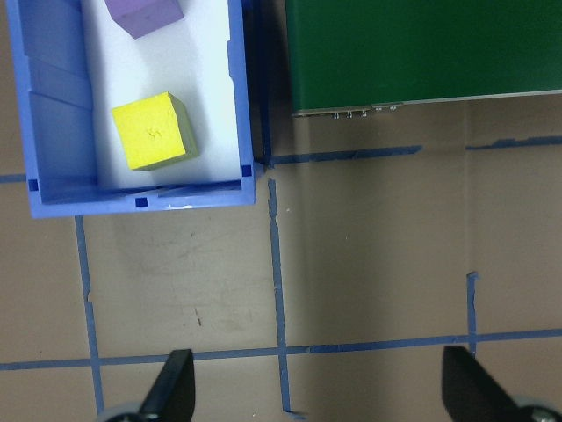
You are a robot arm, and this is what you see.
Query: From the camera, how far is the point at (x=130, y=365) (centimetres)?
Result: 48.9 cm
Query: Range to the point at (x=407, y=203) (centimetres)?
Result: 46.0 cm
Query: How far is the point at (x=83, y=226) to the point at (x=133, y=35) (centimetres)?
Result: 22.2 cm
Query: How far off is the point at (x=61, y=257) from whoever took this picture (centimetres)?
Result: 48.1 cm
